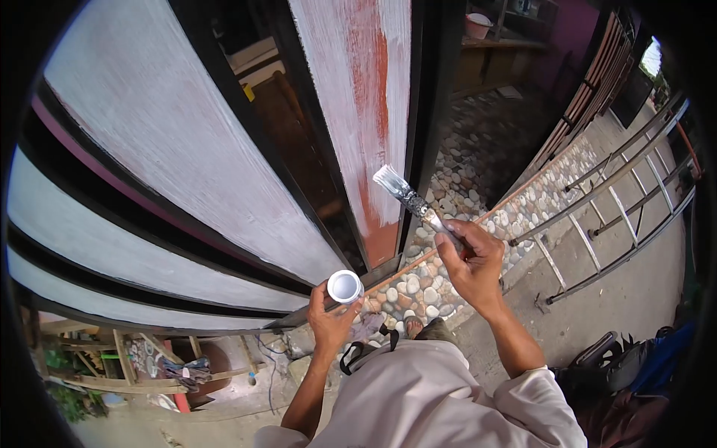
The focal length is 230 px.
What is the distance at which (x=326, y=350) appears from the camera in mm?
357

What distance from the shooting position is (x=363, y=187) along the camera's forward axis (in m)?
0.33

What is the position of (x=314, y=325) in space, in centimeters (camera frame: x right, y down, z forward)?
(-7.9, 16.8, 37.1)

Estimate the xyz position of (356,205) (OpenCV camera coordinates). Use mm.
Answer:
(-5, -39, 372)

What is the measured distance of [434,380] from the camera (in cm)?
29.6

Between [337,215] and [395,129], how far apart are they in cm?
27.0

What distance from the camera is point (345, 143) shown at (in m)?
0.24

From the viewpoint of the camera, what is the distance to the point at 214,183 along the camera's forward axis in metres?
0.18

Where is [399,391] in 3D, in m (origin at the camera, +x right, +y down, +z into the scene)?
(0.059, 0.244, 0.280)

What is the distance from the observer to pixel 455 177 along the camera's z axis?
4.880ft

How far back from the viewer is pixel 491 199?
1374 mm

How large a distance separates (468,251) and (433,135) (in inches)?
7.02

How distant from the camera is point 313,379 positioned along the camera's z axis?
33.7cm

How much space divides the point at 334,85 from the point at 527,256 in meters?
1.68

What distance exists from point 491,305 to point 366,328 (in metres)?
1.10

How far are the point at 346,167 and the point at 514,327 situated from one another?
320mm

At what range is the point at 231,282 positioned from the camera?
369mm
